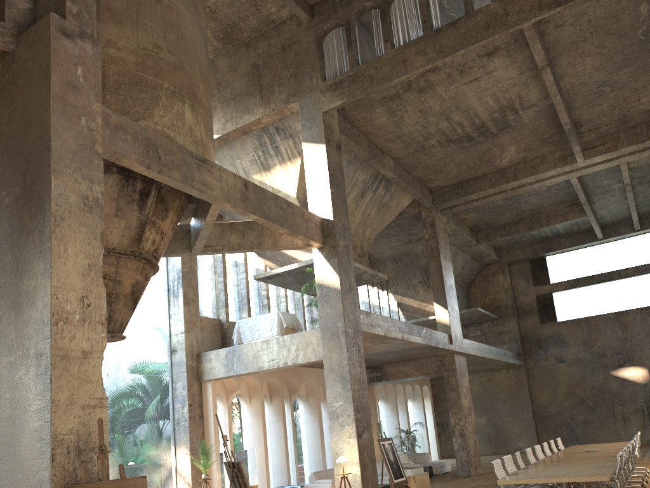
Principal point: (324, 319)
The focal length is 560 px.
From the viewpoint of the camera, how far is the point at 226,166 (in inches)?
586

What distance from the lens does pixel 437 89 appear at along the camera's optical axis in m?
13.1

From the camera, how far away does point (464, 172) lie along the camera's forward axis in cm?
1767

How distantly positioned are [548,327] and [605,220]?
5.17m

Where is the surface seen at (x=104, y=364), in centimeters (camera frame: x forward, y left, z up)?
(5222, 2065, -420)

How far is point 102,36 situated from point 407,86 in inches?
277

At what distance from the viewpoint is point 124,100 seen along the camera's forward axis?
8.26 meters

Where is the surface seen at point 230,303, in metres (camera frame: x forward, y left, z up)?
(35.61, 6.02, 1.03)

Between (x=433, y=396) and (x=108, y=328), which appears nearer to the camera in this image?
(x=108, y=328)

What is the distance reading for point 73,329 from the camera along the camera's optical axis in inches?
218

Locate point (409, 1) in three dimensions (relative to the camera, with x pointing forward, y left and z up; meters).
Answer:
(12.07, -1.82, 6.87)

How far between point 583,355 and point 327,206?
17.2 metres

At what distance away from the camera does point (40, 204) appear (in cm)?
567

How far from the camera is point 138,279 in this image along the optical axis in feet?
30.6

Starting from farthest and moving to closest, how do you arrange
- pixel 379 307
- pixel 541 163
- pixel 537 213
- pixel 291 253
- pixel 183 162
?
pixel 379 307, pixel 537 213, pixel 541 163, pixel 291 253, pixel 183 162

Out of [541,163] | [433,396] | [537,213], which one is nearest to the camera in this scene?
[541,163]

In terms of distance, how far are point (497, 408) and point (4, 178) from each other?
23.5 m

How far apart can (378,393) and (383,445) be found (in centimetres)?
1147

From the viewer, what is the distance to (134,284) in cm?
927

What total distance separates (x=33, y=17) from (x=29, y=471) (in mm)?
5173

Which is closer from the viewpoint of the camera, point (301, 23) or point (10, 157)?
point (10, 157)

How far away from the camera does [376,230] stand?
18.2 metres

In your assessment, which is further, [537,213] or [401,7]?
[537,213]
